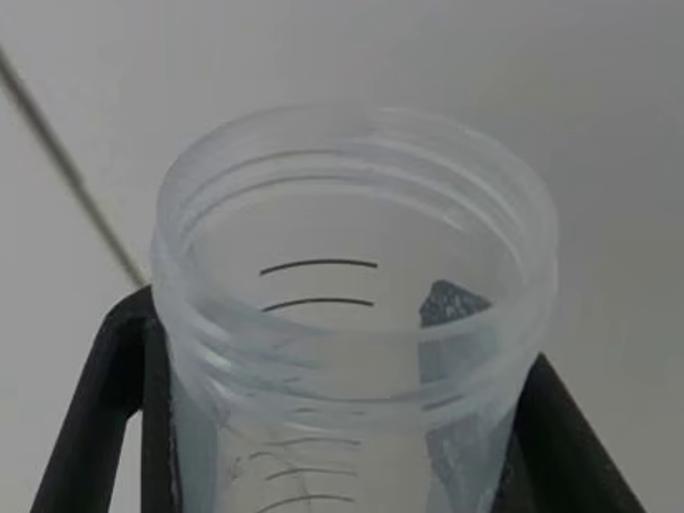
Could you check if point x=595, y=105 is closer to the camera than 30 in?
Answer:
Yes
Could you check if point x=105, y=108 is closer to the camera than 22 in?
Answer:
Yes
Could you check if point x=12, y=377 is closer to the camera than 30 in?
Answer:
Yes
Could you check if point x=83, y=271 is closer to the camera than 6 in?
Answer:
No
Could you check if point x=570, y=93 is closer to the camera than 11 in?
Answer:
No
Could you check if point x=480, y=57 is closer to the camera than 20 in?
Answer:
Yes
